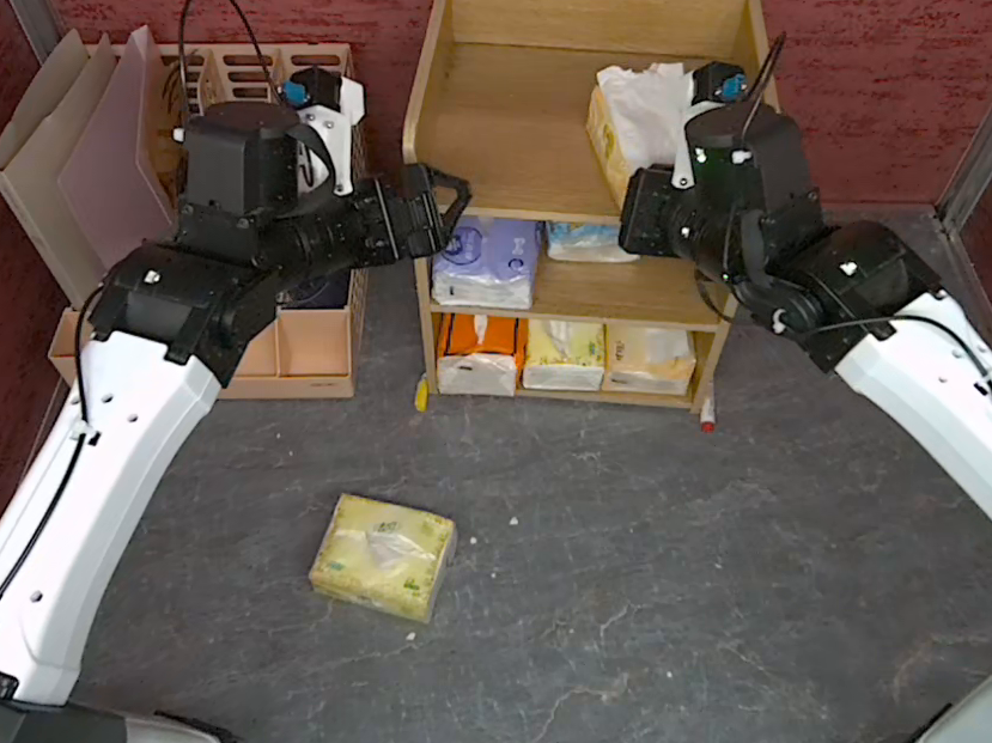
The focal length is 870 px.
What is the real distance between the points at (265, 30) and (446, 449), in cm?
55.0
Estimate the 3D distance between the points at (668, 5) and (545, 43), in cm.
13.5
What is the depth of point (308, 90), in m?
0.618
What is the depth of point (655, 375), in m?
0.989
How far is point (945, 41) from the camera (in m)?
1.069
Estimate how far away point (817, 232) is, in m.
0.550
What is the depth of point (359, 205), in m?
0.619
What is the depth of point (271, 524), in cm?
93.5
